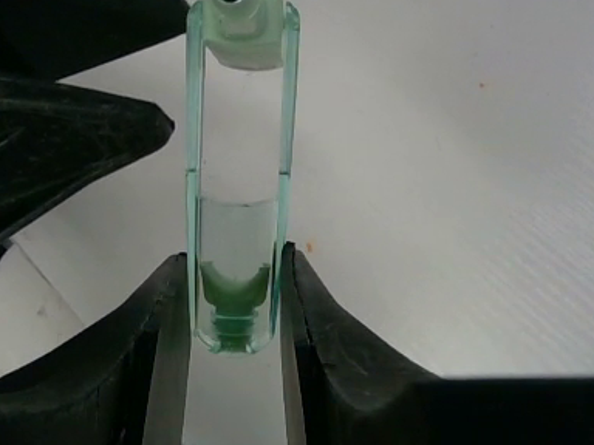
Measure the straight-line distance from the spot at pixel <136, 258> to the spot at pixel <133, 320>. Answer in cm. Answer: about 27.3cm
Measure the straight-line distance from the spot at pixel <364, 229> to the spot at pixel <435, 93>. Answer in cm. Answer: about 7.5cm
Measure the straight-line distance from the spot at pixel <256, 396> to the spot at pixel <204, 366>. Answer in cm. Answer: about 3.4cm
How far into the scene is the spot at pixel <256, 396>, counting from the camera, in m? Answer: about 0.339m
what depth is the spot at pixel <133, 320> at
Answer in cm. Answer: about 9.9cm
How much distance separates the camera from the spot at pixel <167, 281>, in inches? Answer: about 4.7in
